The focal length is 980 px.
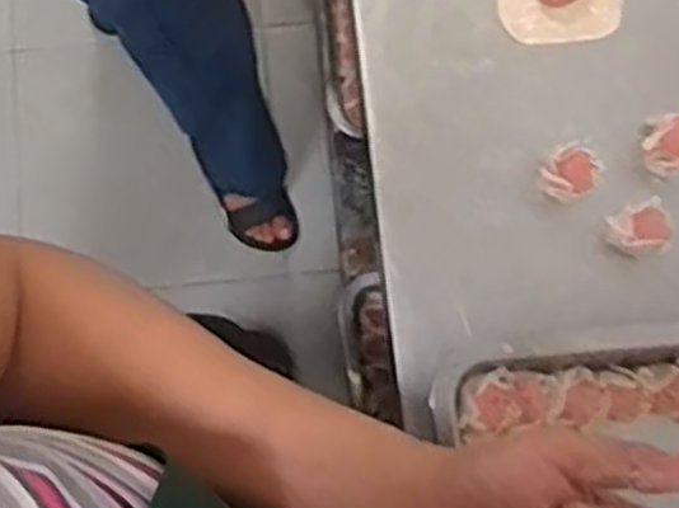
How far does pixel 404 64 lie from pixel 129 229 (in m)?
0.872

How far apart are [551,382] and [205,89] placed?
0.635 metres

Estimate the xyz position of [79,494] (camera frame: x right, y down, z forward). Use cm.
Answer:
(-7.7, 7.1, 28.9)

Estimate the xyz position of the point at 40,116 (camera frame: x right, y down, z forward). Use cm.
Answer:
(-49.7, -22.8, 156.8)

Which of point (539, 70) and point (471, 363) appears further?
point (539, 70)

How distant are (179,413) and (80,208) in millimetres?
1159

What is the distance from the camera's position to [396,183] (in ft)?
2.290

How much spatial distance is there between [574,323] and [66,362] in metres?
0.358

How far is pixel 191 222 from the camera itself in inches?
58.58

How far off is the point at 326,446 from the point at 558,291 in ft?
0.968

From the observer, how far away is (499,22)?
27.81 inches

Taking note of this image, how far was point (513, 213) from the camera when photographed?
0.688 m

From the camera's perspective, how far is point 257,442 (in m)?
0.431

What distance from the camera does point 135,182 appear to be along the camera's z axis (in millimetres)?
1506

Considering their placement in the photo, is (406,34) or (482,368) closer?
(482,368)

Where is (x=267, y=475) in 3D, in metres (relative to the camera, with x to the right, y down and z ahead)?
(-0.032, 0.096, 0.432)

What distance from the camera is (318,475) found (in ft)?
1.409

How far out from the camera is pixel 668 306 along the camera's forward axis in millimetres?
664

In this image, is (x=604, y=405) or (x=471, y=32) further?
(x=471, y=32)

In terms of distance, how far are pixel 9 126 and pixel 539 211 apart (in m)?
1.133

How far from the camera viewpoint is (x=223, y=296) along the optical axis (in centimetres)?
150.1
